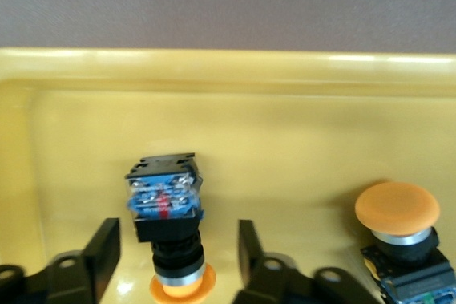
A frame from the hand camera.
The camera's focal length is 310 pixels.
<question>move needed by the fingertips to reach the yellow-orange cap at pixel <183, 294>, gripper frame
(Unit: inches)</question>
<answer>0.0 inches right, 1.4 inches down, 0.0 inches forward</answer>
<question>In the approach direction, what's the distance between the fingertips and the yellow tray at pixel <264, 112> (inches)?</question>
<answer>0.7 inches</answer>
<question>What left-right and up-down translation of the end effector aligns it with the yellow tray at pixel <264, 112>, leaving depth alone (inches)?</question>
<answer>1.8 inches right, 2.5 inches up</answer>
